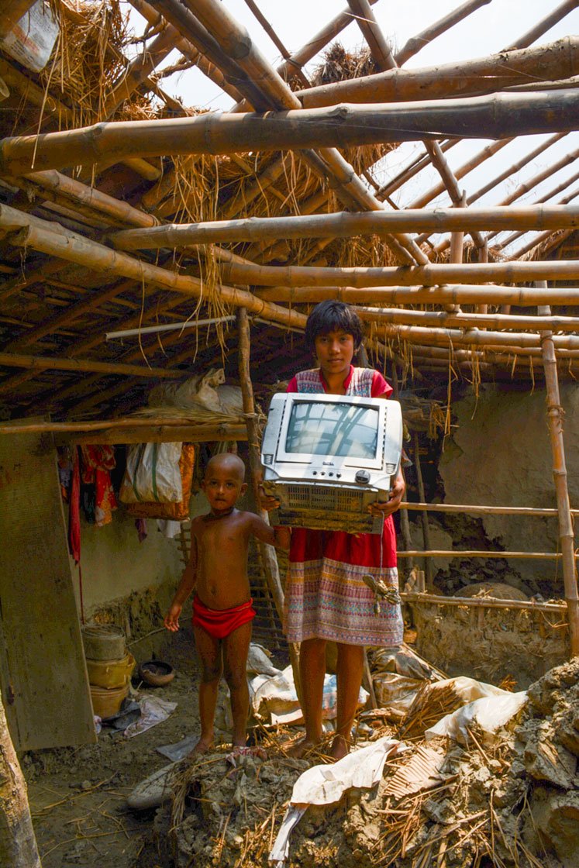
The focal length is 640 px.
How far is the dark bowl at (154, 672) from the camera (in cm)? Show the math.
Edge pixels: (138, 673), (174, 673)
Physical size ≈ 33.6 cm
Size in pixels = 174 − 138 = 36 px
Depth = focal length × physical size / size in pixels = 640 × 33.6 / 36 = 597.3 cm
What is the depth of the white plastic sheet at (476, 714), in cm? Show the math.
Edge pixels: (425, 732), (523, 706)
Physical size ≈ 39.4 cm
Size in pixels = √((523 − 425)² + (732 − 706)²) = 101 px
Depth = focal length × physical size / size in pixels = 640 × 39.4 / 101 = 249.7 cm
